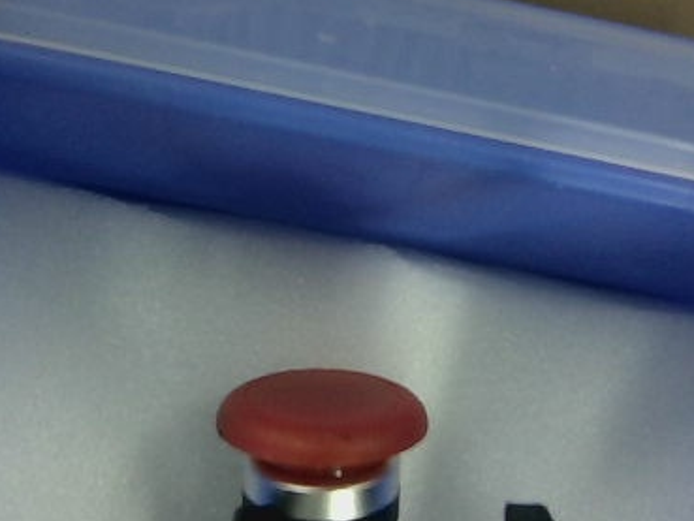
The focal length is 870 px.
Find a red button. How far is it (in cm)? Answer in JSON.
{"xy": [318, 427], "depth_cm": 15.0}
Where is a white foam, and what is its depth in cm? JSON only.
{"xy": [72, 480], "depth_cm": 18.3}
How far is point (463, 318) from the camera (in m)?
0.18
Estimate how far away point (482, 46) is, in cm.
15.0
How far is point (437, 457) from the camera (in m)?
0.19
